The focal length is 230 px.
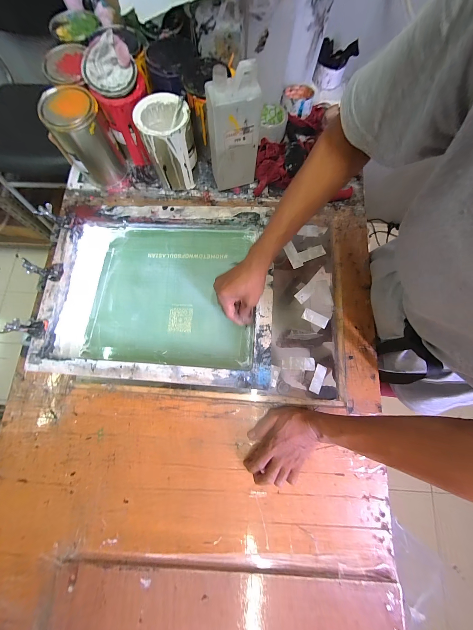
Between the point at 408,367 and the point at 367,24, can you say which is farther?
the point at 367,24

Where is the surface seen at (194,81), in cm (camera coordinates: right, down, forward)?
(-8.4, -46.9, 45.4)

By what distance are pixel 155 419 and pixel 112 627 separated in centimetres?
30.9

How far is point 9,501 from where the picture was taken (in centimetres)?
40.7

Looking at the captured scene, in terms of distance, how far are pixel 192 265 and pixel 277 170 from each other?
0.317 m

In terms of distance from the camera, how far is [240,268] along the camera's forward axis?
14.97 inches

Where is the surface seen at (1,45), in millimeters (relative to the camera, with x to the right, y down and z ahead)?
(-688, -792, 663)

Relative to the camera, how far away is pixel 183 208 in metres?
0.478

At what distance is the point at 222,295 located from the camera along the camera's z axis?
1.243ft

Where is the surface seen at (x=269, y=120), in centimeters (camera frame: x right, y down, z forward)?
(8.9, -52.5, 61.1)

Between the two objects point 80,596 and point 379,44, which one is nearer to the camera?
point 80,596

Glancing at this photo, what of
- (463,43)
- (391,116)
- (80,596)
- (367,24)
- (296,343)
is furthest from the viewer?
(296,343)

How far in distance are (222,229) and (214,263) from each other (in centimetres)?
7.9

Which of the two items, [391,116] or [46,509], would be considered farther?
[46,509]

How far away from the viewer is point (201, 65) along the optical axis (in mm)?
458

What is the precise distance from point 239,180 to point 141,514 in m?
0.730

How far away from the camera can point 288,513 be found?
41.6 centimetres

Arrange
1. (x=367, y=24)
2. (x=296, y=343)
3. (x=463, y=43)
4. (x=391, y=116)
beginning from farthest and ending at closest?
(x=296, y=343) → (x=367, y=24) → (x=391, y=116) → (x=463, y=43)

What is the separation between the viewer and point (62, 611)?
14.59 inches

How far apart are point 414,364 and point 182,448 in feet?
1.533

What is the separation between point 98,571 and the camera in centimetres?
38.6

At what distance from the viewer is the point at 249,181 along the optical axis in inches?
22.18

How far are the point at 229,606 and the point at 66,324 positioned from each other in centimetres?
59.8
